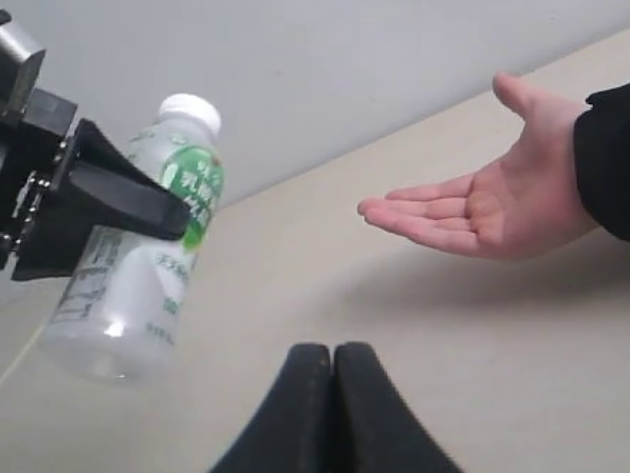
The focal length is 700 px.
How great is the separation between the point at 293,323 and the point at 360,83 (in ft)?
0.941

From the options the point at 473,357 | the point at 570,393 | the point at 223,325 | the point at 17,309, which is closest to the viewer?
the point at 570,393

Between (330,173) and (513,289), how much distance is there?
373 mm

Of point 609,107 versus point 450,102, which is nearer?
point 609,107

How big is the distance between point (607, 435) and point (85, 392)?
58.2 centimetres

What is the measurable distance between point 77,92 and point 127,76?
79 mm

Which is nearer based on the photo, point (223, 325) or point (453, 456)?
point (453, 456)

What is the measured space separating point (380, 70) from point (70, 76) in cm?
38.3

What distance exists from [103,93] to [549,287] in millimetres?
613

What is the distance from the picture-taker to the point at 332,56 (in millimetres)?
741

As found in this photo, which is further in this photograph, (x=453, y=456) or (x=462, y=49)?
(x=462, y=49)

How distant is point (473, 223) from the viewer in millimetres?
433

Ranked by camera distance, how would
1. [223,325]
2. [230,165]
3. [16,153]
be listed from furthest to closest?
[230,165]
[223,325]
[16,153]

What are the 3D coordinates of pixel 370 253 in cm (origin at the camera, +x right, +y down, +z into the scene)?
(4.9, 1.5, 62.1)

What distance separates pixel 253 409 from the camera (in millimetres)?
559

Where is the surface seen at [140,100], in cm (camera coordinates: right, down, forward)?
(-21.2, -16.5, 85.4)

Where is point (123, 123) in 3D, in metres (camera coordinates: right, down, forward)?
(-0.241, -0.142, 0.887)

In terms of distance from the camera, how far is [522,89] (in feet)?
1.401

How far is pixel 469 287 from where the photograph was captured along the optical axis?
501mm

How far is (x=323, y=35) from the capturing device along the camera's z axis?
2.382ft

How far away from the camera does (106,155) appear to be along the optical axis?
13.84 inches

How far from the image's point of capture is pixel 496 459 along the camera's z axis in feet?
1.257

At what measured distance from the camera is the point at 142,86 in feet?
2.749
